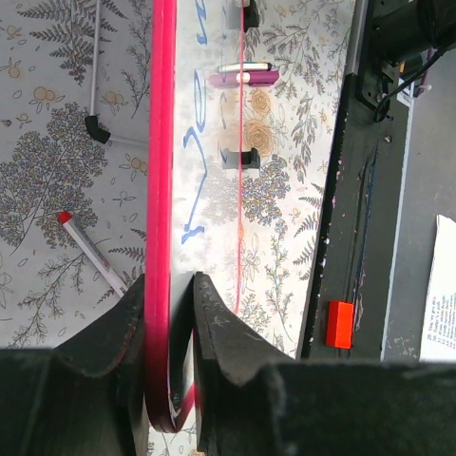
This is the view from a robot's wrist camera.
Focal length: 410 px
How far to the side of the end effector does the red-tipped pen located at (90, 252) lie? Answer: For the red-tipped pen located at (90, 252): 68 millimeters left.
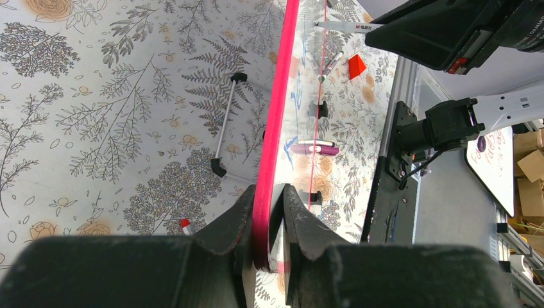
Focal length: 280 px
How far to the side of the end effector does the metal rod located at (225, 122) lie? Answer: For the metal rod located at (225, 122): 62 millimeters left.
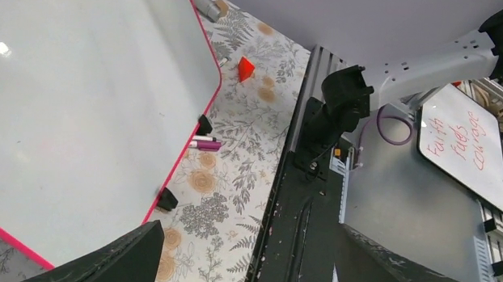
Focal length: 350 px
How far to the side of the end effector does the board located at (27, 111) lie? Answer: For the board located at (27, 111): 188 millimeters left.
